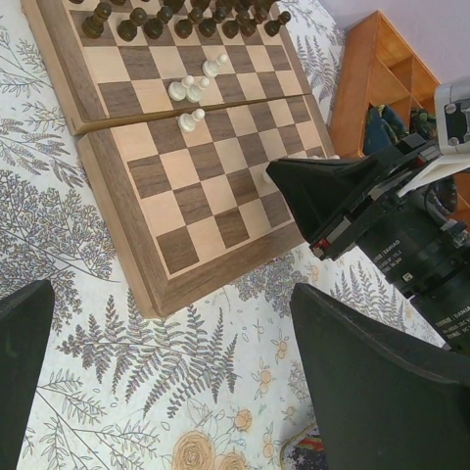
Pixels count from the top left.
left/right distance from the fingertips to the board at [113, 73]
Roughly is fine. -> left 5 cm
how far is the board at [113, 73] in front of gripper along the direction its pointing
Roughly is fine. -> about 22 cm
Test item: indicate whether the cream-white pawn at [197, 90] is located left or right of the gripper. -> right
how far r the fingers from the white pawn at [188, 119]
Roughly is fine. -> about 23 cm
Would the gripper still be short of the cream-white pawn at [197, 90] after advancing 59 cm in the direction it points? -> no
